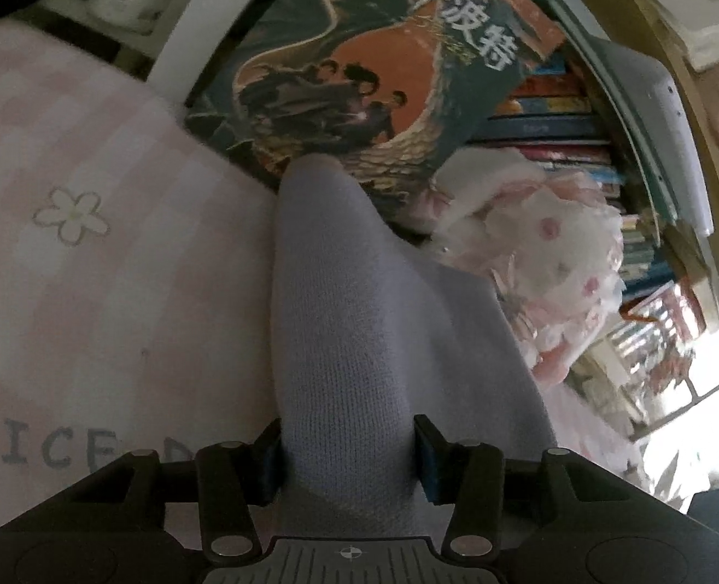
Not the pixel distance, the real one: how far is pixel (249, 77) from pixel (66, 378), in centimeters? Roughly is fine.
=> 22cm.
Which one is less deep in the scene, the pink bedsheet near (51, 290) or pixel (312, 35)?
=> The pink bedsheet near (51, 290).
